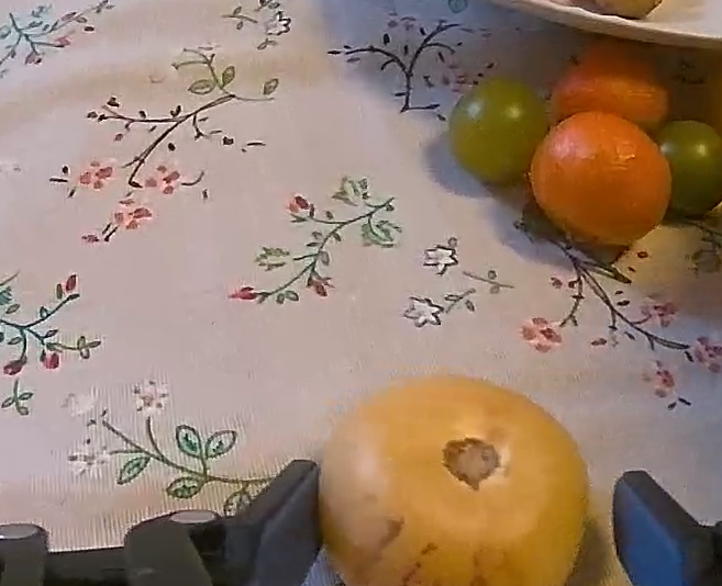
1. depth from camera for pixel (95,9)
10.7 inches
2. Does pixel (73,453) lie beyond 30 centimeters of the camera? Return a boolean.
false
